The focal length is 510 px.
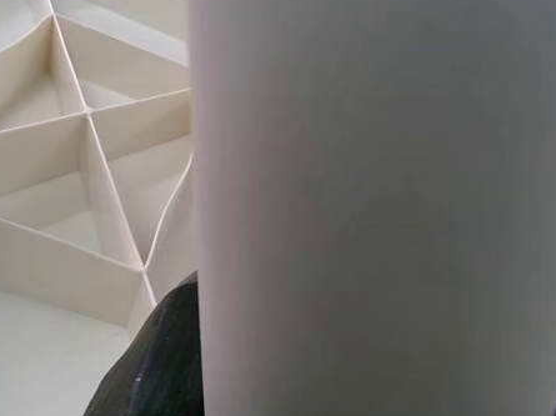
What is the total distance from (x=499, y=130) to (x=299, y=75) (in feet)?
0.063

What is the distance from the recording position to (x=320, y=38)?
0.045 m

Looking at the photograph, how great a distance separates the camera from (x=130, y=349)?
0.217 ft

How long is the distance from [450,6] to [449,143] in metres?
0.012

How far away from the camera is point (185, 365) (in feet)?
0.196

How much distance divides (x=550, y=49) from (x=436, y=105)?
11 millimetres

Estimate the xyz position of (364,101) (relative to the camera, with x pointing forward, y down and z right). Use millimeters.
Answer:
(46, -10, 8)

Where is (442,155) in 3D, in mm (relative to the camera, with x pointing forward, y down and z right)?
(46, -5, 15)

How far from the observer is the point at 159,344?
0.206 feet

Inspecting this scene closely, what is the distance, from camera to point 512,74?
4.4 centimetres

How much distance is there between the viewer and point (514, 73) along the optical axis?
4.4cm

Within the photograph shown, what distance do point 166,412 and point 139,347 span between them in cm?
1.2

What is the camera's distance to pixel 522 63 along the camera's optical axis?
0.043 metres

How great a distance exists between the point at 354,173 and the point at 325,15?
15 millimetres

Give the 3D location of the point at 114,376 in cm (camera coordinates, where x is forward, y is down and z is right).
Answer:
(6.2, 2.1, -2.0)

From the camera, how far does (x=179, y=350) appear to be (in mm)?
62

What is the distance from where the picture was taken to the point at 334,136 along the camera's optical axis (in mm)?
48
